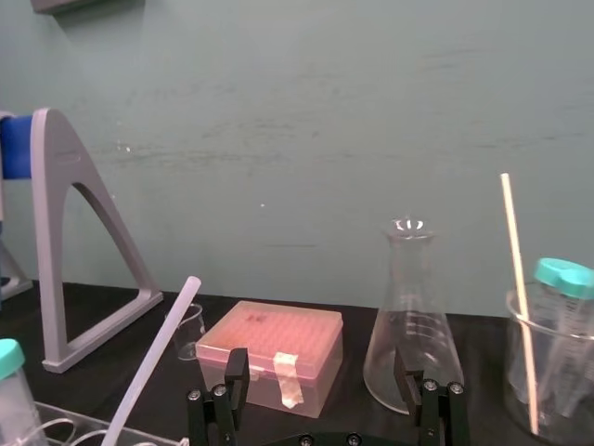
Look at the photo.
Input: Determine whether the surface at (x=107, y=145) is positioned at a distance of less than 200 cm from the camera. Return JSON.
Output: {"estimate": true}
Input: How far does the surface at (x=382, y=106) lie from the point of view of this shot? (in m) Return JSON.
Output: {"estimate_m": 0.616}
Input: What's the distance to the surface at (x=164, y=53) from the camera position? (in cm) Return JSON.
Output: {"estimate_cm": 71.5}
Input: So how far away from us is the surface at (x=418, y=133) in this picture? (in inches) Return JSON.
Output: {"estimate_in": 24.1}
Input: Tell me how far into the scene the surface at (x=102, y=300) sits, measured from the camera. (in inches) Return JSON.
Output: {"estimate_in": 21.9}
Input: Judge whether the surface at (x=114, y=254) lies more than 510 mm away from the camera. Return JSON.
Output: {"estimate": true}
